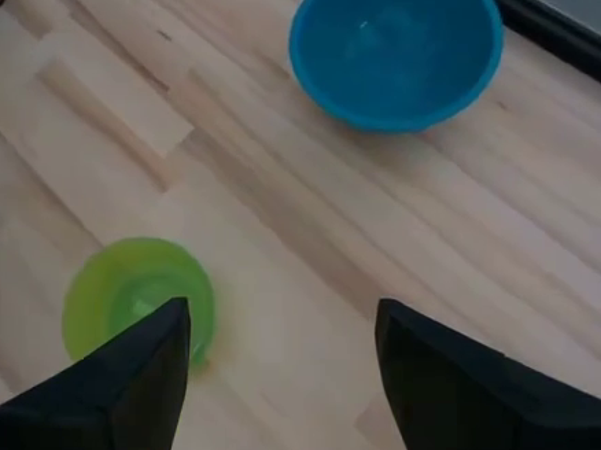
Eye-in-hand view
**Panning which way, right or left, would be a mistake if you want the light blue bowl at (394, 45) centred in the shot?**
left

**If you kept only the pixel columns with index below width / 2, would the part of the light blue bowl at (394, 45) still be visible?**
no

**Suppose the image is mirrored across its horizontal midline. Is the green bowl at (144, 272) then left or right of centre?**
left

